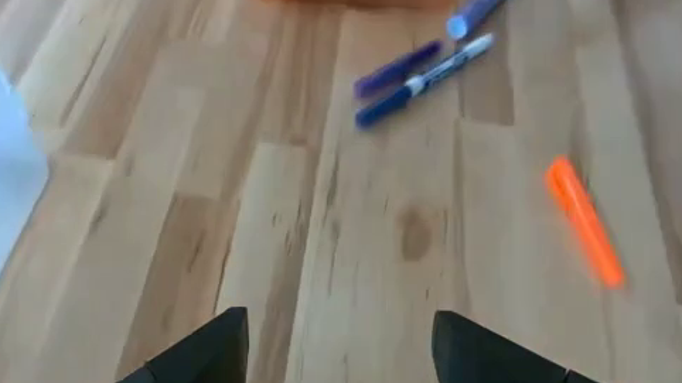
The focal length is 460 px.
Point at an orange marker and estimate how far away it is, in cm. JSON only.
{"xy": [566, 188], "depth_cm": 28.9}
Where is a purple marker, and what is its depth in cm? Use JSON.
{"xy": [394, 74], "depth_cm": 33.5}
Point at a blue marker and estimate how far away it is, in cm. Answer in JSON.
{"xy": [425, 81], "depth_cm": 32.5}
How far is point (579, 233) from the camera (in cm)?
28.4
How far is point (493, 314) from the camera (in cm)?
26.1
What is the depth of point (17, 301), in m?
0.256
